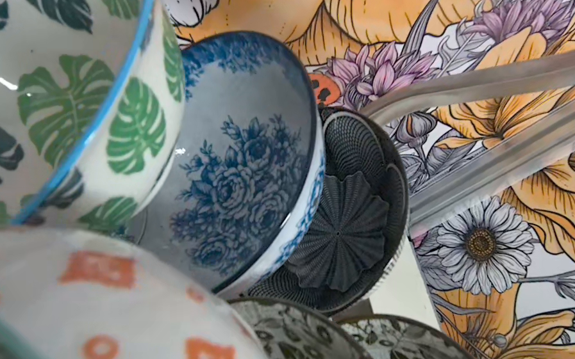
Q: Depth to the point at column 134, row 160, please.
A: I'd say 11.6 centimetres.
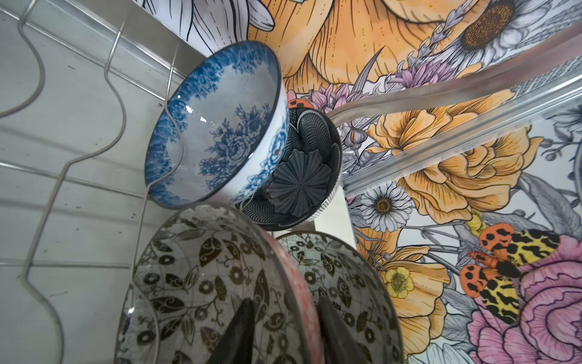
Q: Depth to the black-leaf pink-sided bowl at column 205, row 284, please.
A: I'd say 13.3 centimetres.
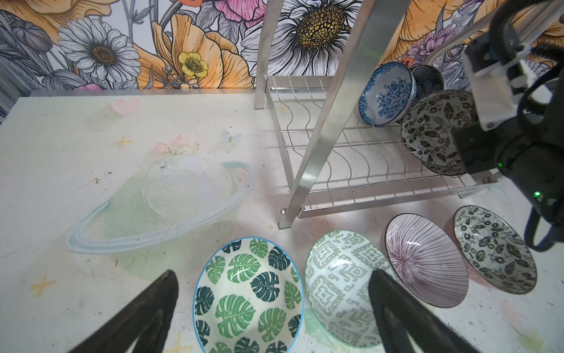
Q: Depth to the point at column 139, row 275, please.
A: I'd say 26.4 centimetres.
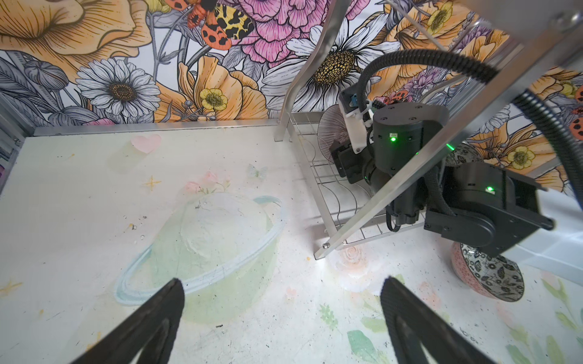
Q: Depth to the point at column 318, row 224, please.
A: I'd say 39.9 centimetres.
